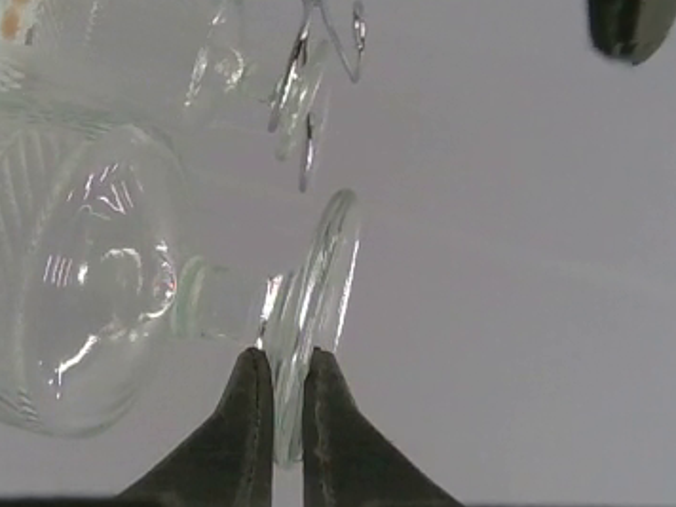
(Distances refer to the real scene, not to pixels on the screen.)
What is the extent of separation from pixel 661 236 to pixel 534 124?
0.483 ft

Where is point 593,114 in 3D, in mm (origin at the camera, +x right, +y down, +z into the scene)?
(230, -125, 686)

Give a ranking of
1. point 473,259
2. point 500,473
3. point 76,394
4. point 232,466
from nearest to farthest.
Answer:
point 232,466 → point 76,394 → point 500,473 → point 473,259

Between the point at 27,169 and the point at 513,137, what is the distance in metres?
0.604

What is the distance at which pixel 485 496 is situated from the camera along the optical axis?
614 millimetres

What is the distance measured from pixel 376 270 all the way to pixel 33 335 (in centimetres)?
54.6

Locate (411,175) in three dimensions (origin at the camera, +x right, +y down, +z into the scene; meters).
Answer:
(0.065, -0.070, 0.682)

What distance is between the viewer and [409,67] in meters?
0.706

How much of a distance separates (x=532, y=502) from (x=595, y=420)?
8.5 cm

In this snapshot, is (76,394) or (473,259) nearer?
(76,394)

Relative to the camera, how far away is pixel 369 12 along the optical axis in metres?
0.722

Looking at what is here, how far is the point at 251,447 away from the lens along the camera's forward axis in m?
0.092

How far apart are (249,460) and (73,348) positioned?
0.188 ft

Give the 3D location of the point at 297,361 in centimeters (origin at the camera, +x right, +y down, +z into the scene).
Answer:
(-0.7, 1.9, 13.2)

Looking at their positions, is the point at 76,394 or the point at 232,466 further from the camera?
the point at 76,394

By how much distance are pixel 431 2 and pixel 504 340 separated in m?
0.327

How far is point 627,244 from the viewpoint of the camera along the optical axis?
65.7 cm

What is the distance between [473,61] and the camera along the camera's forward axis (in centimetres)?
70.5

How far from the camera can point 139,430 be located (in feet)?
2.079

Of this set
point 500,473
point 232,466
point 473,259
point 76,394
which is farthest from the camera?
point 473,259

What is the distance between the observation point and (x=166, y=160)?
15.1 centimetres

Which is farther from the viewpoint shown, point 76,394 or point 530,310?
point 530,310

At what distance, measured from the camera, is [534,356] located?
0.639 metres
